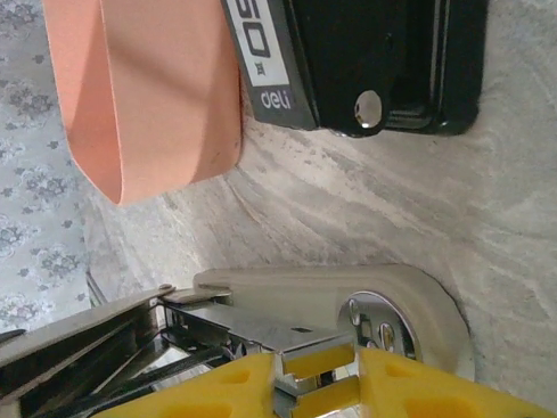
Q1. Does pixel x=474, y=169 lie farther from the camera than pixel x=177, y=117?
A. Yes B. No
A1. B.

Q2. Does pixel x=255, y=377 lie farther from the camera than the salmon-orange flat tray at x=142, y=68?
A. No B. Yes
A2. A.

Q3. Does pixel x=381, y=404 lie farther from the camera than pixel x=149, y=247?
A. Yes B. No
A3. B.

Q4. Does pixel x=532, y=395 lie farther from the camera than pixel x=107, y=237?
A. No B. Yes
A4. A.

